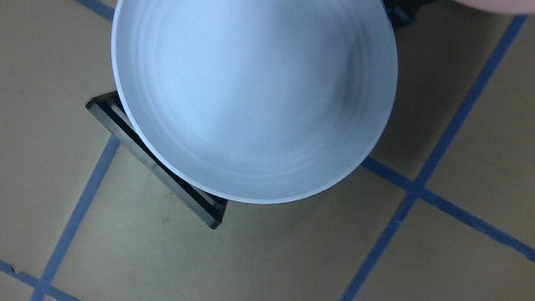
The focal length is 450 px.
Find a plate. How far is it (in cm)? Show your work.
Location: (253, 49)
Endpoints: (113, 63), (396, 63)
Size in the image = 396 - 113 = 283 px
Actual size ≈ 19.1 cm
Depth = focal length · actual size / size in the image = 450 · 19.1 / 283 = 30.4 cm
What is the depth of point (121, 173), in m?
0.349
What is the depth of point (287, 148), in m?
0.342
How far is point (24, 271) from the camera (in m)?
0.367
